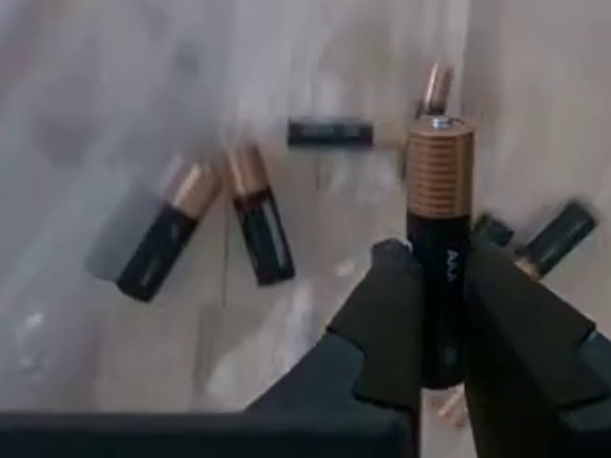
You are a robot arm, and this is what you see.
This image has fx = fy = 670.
Question: Tracing a straight line with your finger from the black-and-copper battery near (x=246, y=168) toward the small battery near (x=568, y=230), do you move left or right?
Answer: right

Question: A vertical line sweeps across the photo from right to left. Which does it reach last, the Duracell battery near (x=131, y=258) or the small battery near (x=568, y=230)?
Answer: the Duracell battery

